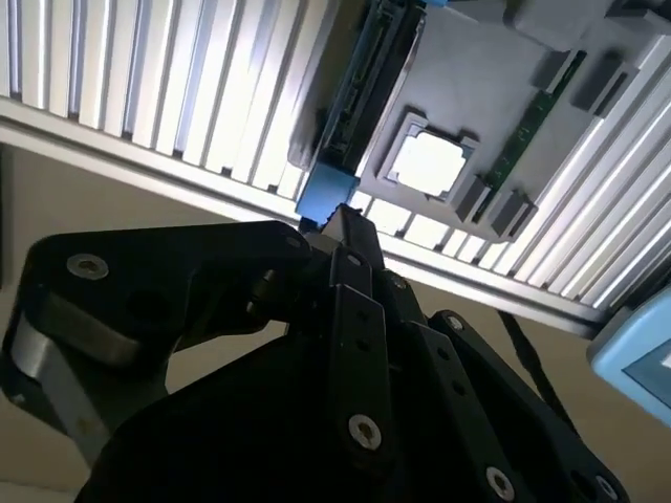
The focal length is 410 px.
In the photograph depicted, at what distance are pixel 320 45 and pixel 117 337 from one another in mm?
279

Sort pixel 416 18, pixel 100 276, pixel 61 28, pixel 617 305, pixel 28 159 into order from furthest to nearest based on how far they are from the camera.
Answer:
pixel 617 305 > pixel 28 159 > pixel 61 28 > pixel 416 18 > pixel 100 276

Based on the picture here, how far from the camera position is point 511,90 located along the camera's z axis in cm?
30.0

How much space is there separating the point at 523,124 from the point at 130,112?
0.299 m

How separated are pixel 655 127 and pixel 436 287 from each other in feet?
0.716

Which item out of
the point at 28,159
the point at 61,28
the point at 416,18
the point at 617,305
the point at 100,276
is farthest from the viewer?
the point at 617,305

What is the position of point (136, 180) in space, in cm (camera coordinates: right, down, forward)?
(-16.6, -6.2, 34.2)

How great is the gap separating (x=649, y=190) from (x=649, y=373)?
0.622 feet

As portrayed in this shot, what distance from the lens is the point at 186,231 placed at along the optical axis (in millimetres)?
91

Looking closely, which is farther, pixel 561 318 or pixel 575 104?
pixel 561 318

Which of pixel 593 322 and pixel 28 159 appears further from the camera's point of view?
pixel 593 322

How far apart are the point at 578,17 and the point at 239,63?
8.62 inches

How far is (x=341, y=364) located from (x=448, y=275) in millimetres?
345

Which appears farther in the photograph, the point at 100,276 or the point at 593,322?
the point at 593,322

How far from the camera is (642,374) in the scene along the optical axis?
411 mm

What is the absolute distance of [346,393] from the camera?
0.067m

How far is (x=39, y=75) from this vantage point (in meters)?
0.300

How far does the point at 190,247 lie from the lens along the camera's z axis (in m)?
0.087

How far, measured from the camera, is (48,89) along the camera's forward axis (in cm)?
30.7

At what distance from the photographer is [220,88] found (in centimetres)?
30.6

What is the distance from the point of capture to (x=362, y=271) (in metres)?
0.112

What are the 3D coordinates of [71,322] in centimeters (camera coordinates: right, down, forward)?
(-4.1, 1.0, 6.3)

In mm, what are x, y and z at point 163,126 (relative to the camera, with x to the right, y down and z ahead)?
(-135, -100, 320)
